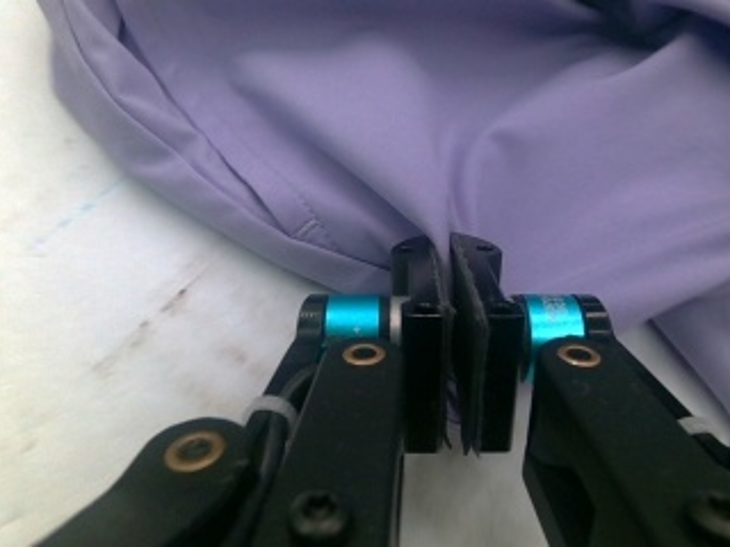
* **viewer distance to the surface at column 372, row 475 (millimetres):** 52
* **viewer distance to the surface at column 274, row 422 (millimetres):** 67
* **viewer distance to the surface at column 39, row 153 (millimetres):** 143
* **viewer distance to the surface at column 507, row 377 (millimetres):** 78
